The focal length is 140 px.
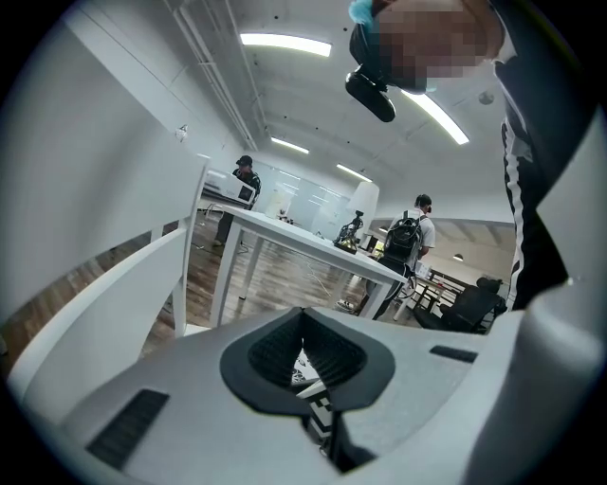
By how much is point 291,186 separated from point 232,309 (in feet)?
15.53

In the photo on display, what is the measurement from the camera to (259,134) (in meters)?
4.58

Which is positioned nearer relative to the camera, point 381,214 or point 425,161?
point 425,161

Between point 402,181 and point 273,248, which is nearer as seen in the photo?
point 273,248

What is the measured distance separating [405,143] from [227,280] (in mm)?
4616

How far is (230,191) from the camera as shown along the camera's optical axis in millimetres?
1459

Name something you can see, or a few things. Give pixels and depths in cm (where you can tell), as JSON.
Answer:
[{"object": "long white desk", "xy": [304, 241], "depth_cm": 57.0}, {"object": "backpack", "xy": [407, 237]}]

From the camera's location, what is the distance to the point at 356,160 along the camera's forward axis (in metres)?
4.56

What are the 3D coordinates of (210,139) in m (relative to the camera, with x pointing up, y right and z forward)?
(2.586, -2.372, 2.831)

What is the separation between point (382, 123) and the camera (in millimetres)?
2587

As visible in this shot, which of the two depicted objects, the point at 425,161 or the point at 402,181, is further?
the point at 402,181

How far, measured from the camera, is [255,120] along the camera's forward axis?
3.72 metres

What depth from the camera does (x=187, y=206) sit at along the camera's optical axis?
19.9cm

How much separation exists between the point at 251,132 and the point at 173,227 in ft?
13.77

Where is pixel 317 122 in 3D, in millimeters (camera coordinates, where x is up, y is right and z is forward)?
(3518, 433, 3542)

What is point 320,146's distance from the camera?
15.008 ft

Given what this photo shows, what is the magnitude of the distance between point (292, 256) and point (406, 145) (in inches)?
163.47

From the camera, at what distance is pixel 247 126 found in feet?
11.96
